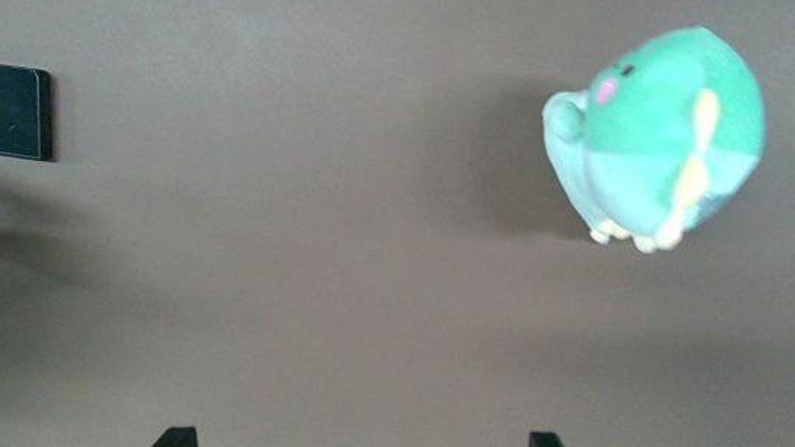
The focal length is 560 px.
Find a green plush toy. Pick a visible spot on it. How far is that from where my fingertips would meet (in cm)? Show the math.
Where the fingertips would meet: at (368, 444), depth ~ 16.4 cm
Green plush toy: at (652, 147), depth ~ 32.6 cm
Ahead = object depth - fingertip depth = 32.6 - 16.4 = 16.2 cm
Right of the fingertips ~ 15.5 cm
Down from the fingertips ~ -11.4 cm
Straight-line distance = sqrt(ahead**2 + right**2 + down**2) = sqrt(16.2**2 + 15.5**2 + (-11.4)**2) = 25.2 cm
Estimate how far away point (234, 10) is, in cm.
50.0
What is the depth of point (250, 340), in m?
0.56
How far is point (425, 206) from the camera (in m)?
0.52
